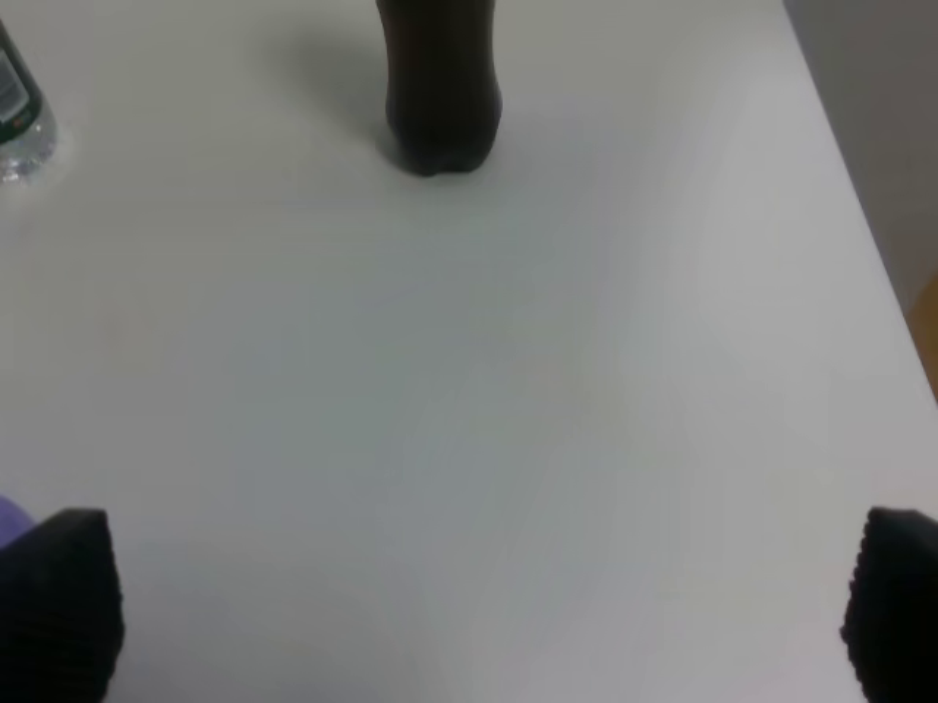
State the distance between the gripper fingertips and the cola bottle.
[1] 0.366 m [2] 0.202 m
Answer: [1] 0.366 m
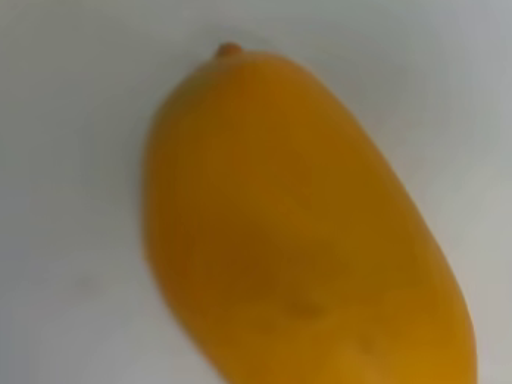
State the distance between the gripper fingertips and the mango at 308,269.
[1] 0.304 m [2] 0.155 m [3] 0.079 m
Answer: [3] 0.079 m
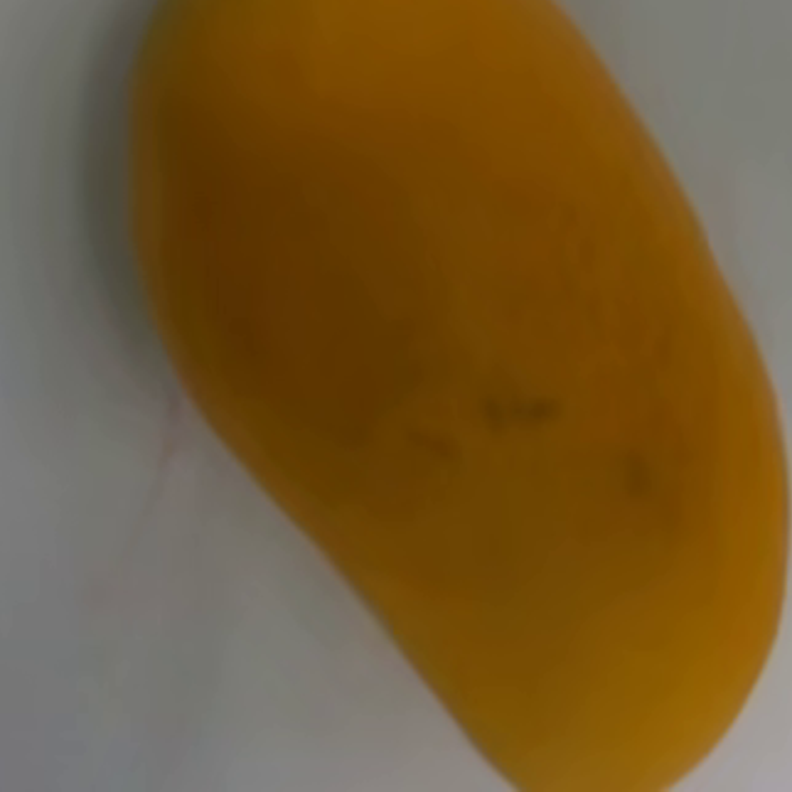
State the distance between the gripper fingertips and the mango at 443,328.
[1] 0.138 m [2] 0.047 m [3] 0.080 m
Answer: [2] 0.047 m
